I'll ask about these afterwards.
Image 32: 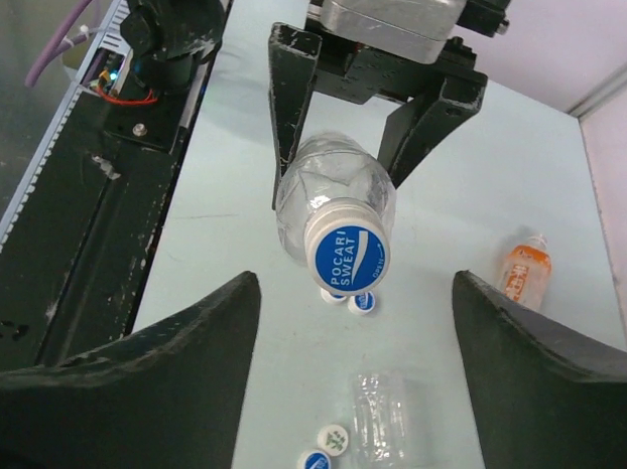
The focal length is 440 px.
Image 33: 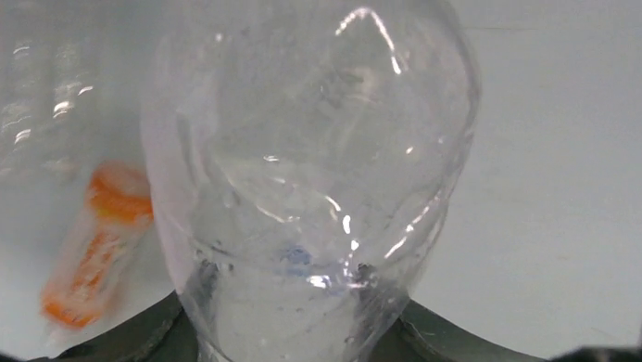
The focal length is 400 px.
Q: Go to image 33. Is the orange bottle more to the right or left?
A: left
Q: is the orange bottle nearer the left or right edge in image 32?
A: right
